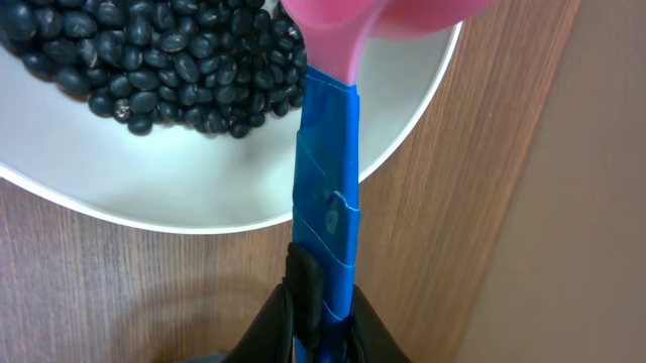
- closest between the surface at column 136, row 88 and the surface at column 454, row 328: surface at column 136, row 88
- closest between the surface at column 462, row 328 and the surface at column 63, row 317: surface at column 63, row 317
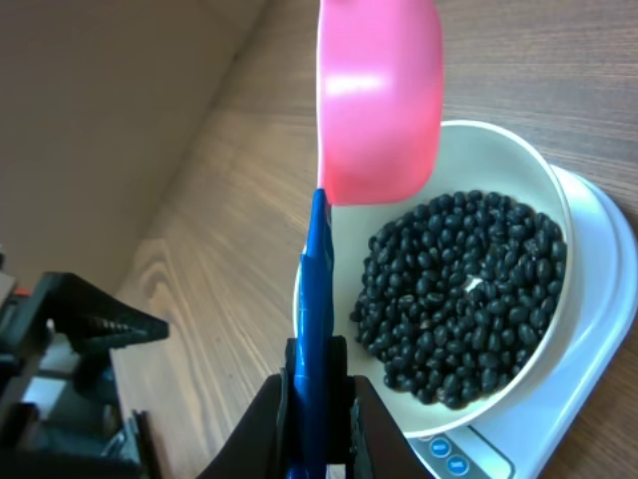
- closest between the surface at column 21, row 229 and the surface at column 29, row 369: surface at column 29, row 369
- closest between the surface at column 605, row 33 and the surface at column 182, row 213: surface at column 605, row 33
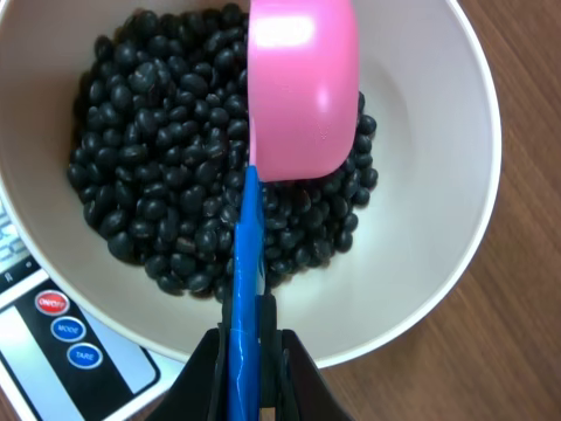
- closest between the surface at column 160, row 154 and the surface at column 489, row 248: surface at column 160, row 154
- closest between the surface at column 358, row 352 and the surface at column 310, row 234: surface at column 358, row 352
